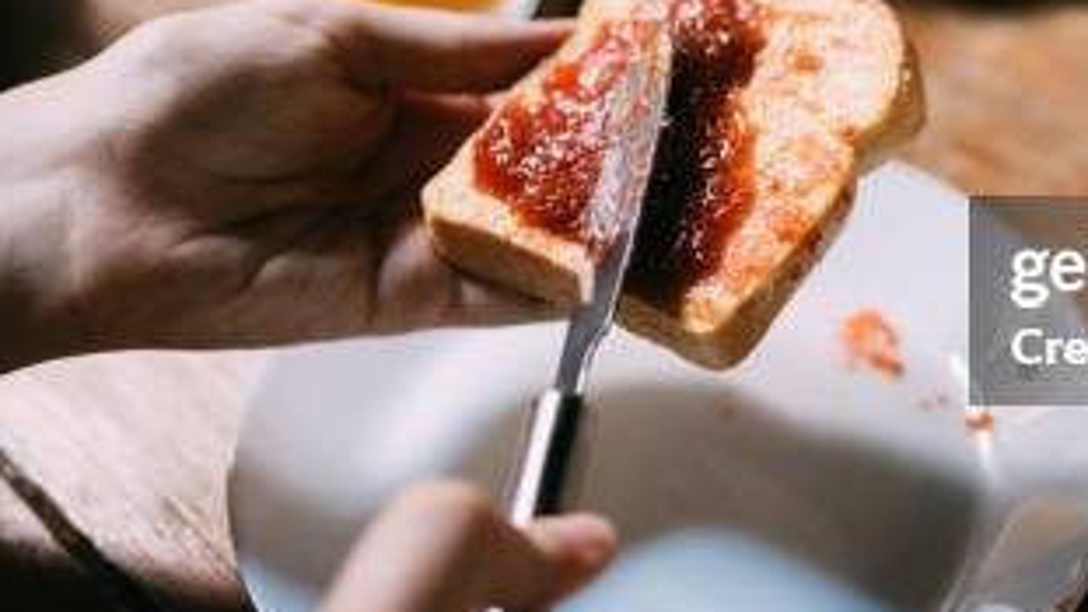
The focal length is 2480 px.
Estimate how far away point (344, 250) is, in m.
0.606
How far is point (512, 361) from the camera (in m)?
0.614
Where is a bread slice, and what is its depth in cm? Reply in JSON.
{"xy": [771, 124], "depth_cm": 59.9}
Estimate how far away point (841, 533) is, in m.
0.578
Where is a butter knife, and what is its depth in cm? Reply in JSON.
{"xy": [578, 347], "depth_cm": 53.2}
